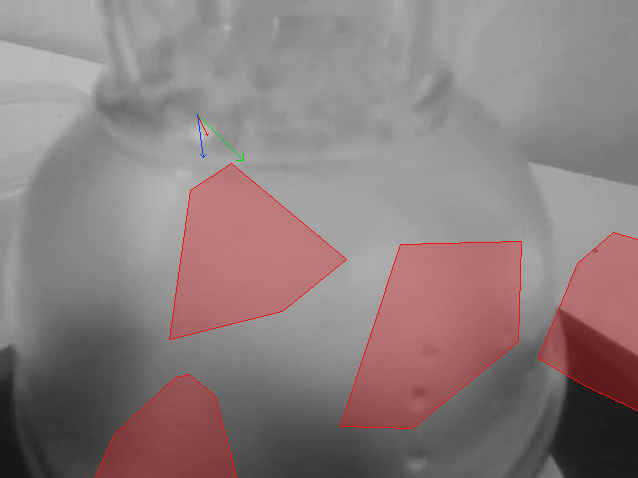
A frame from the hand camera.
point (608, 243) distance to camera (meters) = 0.359
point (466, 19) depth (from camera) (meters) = 0.477
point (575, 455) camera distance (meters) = 0.080
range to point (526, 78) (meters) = 0.468
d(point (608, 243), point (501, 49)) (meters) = 0.214
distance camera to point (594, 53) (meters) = 0.433
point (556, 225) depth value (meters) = 0.380
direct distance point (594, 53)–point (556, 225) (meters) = 0.169
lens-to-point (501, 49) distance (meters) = 0.470
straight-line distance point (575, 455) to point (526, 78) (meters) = 0.451
